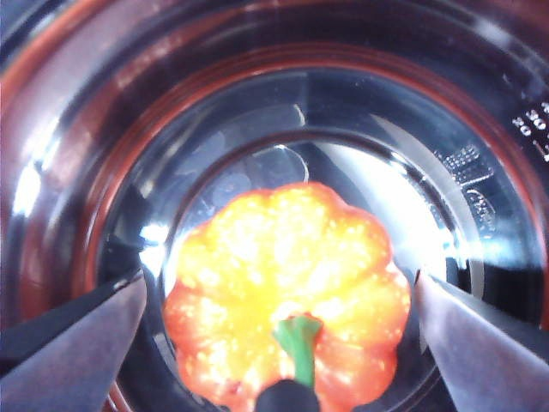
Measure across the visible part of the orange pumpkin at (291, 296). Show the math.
Physical span ~ 7.0 cm
Edges: (167, 296), (410, 296)
Apparent span = 410 - 167 = 243 px
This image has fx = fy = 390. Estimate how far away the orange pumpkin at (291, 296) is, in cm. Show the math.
Distance from the camera = focal length * physical span / apparent span = 390 * 7.0 / 243 = 11.2 cm
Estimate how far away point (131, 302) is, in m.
0.102
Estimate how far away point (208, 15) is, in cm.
11.4
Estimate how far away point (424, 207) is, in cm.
17.1
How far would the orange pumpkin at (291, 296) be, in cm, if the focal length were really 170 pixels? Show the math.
Distance from the camera = focal length * physical span / apparent span = 170 * 7.0 / 243 = 4.9 cm
